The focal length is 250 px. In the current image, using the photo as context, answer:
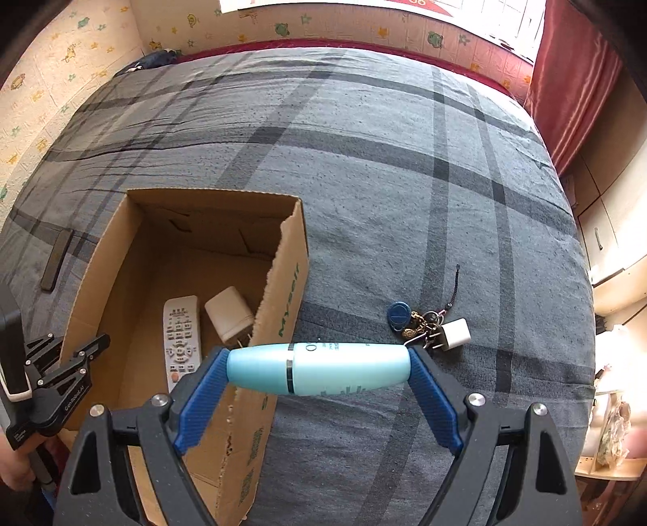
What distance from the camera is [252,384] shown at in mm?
107

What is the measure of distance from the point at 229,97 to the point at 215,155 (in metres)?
0.25

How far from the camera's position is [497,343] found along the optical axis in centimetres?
24.3

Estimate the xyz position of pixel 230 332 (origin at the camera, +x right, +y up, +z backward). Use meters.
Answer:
(-0.089, -0.051, -0.234)

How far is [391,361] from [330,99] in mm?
539

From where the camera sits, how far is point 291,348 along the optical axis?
113 millimetres

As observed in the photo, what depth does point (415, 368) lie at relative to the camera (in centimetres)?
10.3

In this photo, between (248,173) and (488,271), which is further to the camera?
(248,173)

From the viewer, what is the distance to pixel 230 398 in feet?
0.76

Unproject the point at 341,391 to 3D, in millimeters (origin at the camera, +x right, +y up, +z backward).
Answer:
(10, -51, -107)

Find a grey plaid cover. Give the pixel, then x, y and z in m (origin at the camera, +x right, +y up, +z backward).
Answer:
(404,161), at (0.138, 0.194, -0.356)

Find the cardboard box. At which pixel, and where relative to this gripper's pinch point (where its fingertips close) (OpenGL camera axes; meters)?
(282, 258), offset (-0.026, 0.052, -0.041)

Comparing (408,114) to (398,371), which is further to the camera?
(408,114)

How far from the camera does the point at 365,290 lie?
277mm

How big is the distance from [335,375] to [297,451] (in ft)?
0.56

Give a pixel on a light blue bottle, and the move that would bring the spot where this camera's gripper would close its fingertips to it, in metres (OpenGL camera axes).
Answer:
(319, 368), offset (-0.001, -0.003, 0.023)

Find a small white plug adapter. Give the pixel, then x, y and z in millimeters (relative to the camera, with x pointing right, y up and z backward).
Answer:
(454,333), at (145, -57, -235)

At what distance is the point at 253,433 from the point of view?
15.6 centimetres

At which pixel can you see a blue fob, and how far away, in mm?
(408, 319), 256 mm

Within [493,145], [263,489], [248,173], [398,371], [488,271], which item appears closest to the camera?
[398,371]

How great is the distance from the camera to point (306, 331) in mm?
262

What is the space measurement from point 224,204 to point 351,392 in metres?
0.19

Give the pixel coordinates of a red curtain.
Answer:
[574,80]
